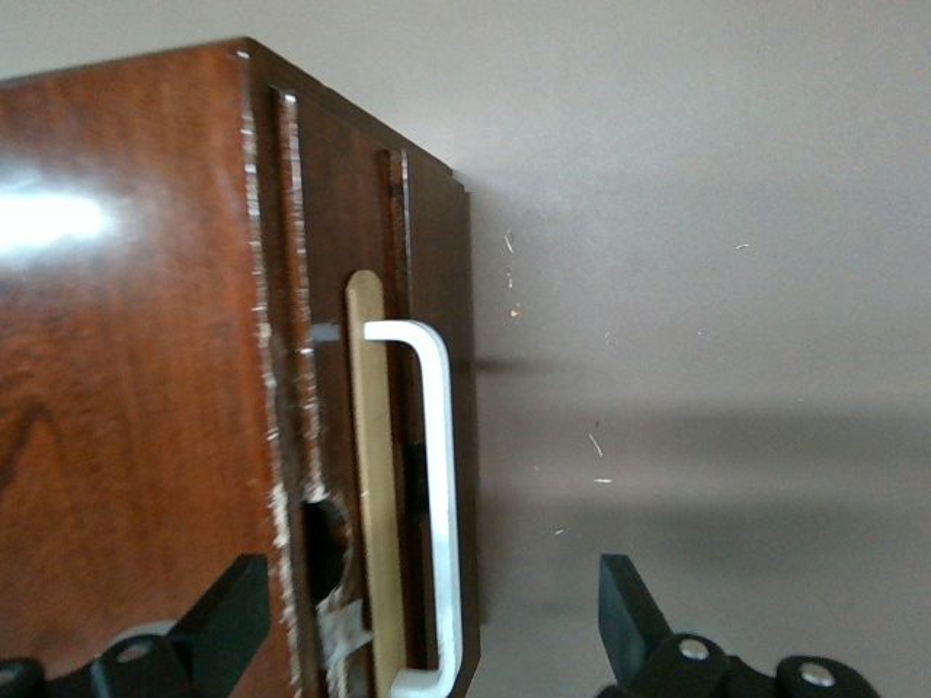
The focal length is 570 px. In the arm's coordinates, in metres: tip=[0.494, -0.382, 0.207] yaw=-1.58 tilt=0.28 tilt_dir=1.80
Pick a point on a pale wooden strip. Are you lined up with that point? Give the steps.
Pale wooden strip: pixel (374, 479)
Where the gripper would land: (542, 400)
Gap right in the picture ~ -0.042 m
Gap up in the picture ~ 0.006 m (measured parallel to the ground, though from here the point appears below the landing spot)
Picture right, in the arm's axes = (cos(yaw), sin(yaw)) = (cos(-1.58), sin(-1.58)) = (-0.009, -1.000)
Picture up, in the arm's axes = (-sin(yaw), cos(yaw)) = (1.000, -0.009)
Move = gap right * picture right + gap up * picture up = -0.042 * (-0.009, -1.000) + 0.006 * (1.000, -0.009) = (0.006, 0.042) m
Goal = tip + move = (0.494, -0.382) + (0.006, 0.042) = (0.500, -0.340) m
Distance to move = sqrt(0.006**2 + 0.042**2) = 0.042 m
Lined up (within 0.02 m)? 0.042 >= 0.02, so no
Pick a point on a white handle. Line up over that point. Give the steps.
White handle: pixel (435, 508)
Where the gripper would land: (542, 400)
Gap right in the picture ~ -0.018 m
Gap up in the picture ~ -0.006 m
Picture right, in the arm's axes = (cos(yaw), sin(yaw)) = (cos(-1.58), sin(-1.58)) = (-0.009, -1.000)
Picture up, in the arm's axes = (-sin(yaw), cos(yaw)) = (1.000, -0.009)
Move = gap right * picture right + gap up * picture up = -0.018 * (-0.009, -1.000) + (-0.006) * (1.000, -0.009) = (-0.006, 0.018) m
Goal = tip + move = (0.494, -0.382) + (-0.006, 0.018) = (0.488, -0.364) m
Distance to move = sqrt((-0.006)**2 + 0.018**2) = 0.019 m
Lined up already (within 0.02 m)? 0.019 < 0.02, so yes
